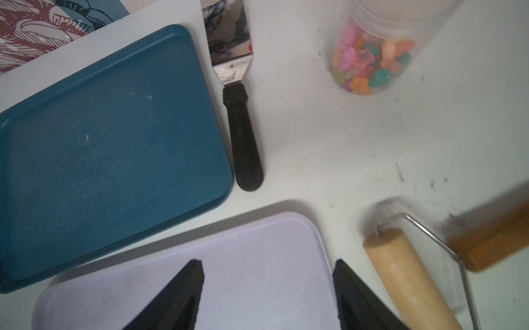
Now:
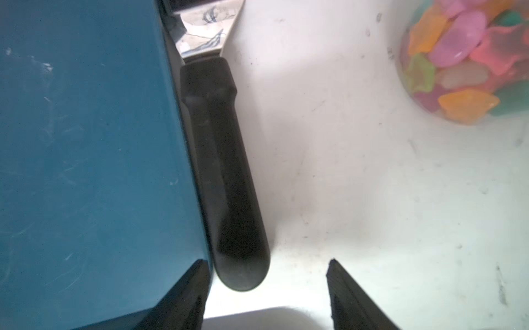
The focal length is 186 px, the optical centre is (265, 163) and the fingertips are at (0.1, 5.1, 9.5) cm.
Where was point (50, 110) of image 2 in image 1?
[151, 116]
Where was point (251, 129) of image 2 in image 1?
[257, 114]
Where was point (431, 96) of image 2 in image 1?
[345, 84]
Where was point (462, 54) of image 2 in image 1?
[348, 63]
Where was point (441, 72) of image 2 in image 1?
[344, 72]
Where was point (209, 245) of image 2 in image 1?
[231, 168]
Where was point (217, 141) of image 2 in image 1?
[240, 118]
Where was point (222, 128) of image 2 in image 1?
[242, 112]
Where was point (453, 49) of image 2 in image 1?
[345, 62]
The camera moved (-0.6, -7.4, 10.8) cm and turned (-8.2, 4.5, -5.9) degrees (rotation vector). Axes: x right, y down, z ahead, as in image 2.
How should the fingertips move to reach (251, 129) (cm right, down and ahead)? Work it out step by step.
Match in image 1: (257, 114)
Lens distortion: small, but non-square pixels can throw off triangulation
Depth by eye: about 12.2 cm
Right of the camera = (x - centre x) * depth / focal length = (251 - 265) * 12.2 / 186 = -0.9 cm
Down from the camera = (y - centre y) * depth / focal length = (129 - 163) * 12.2 / 186 = -2.2 cm
Offset = (right, down, depth) - fingertips = (-0.9, -2.2, 12.2) - (0.1, 5.1, 9.5) = (-1.0, -7.3, 2.7) cm
If I closed now, would that point be between the fingertips? no
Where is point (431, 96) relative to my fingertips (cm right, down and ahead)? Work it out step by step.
Match in image 1: (345, 84)
Lens distortion: small
Without the rotation = (345, 84) rotated by (8.2, -4.5, 5.9) degrees = (342, 62)
Shift in x = 342 - 431 = -89 px
Pixels from centre = 342 - 265 = 77 px
Depth = (focal length * move right - pixels from centre * move ahead) / shift = (186 * (-0.6) - 77 * 10.8) / (-89) = (-111.6 - 831.6) / (-89) = -943.2 / (-89) = 10.6 cm
Right of the camera: about 9.5 cm
Down from the camera: about -3.6 cm
Offset = (right, down, depth) - fingertips = (9.5, -3.6, 10.6) - (0.1, 5.1, 9.5) = (9.4, -8.7, 1.1) cm
If I closed now, would that point be between the fingertips? no
